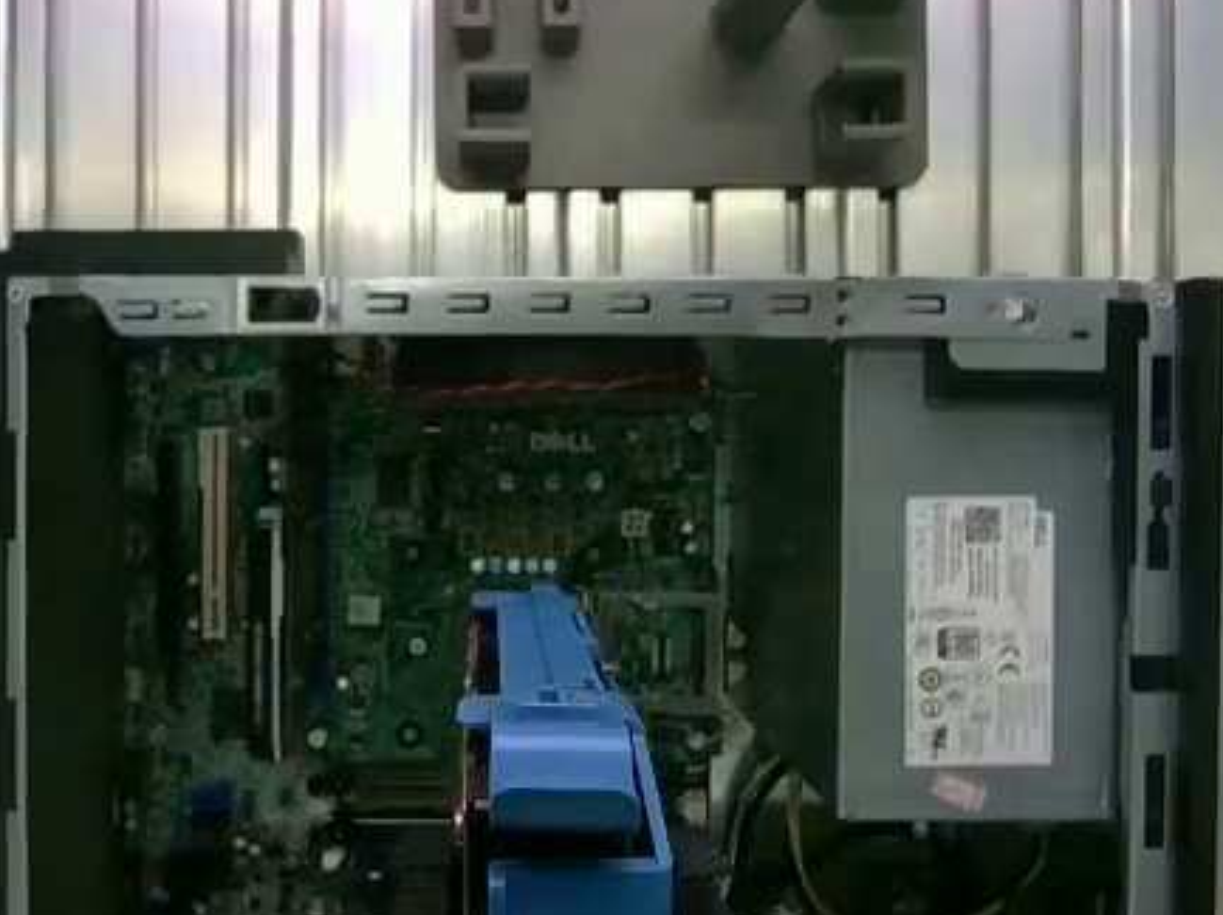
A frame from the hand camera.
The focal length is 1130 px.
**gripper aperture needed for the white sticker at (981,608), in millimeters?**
43 millimeters

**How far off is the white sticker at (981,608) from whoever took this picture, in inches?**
12.7 inches

